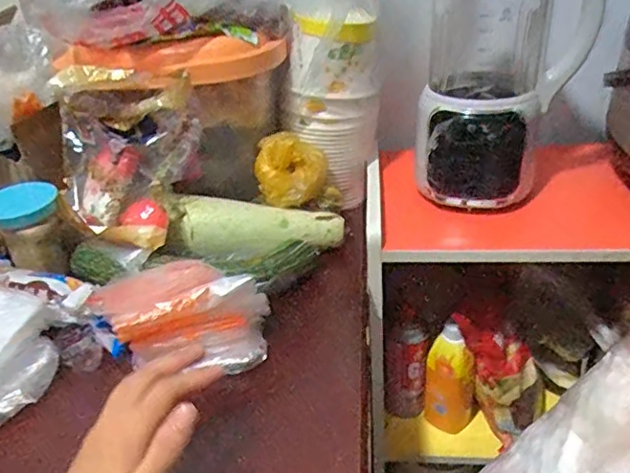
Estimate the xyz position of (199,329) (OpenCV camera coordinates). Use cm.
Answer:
(-11.2, 9.0, 54.2)

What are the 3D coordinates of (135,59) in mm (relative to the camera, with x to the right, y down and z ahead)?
(-207, -204, 647)

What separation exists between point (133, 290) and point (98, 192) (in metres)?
0.176

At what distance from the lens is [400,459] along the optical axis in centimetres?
86.3

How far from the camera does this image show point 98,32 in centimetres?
60.0

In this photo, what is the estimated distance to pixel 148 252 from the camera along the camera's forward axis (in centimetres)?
63.2

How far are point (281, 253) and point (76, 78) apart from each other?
29.6 cm

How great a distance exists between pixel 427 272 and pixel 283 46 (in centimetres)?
36.0

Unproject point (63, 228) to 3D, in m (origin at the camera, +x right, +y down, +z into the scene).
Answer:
(-0.294, -0.010, 0.657)

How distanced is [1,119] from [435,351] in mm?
636

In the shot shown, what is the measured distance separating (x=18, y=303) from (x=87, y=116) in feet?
0.747

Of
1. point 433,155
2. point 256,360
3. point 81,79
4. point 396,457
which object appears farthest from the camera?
point 396,457

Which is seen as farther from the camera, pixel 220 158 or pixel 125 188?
pixel 220 158

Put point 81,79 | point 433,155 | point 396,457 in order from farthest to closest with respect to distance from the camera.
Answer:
point 396,457, point 433,155, point 81,79

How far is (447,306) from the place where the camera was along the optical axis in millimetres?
817

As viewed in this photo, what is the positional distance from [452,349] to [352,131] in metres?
0.333

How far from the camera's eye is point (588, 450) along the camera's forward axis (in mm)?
486

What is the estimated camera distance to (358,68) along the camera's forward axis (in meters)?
0.719

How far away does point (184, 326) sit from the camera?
1.751ft

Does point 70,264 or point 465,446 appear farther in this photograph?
point 465,446

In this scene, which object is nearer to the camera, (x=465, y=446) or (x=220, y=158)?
(x=220, y=158)

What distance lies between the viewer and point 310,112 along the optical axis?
735 millimetres

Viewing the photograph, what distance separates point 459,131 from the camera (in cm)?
65.8
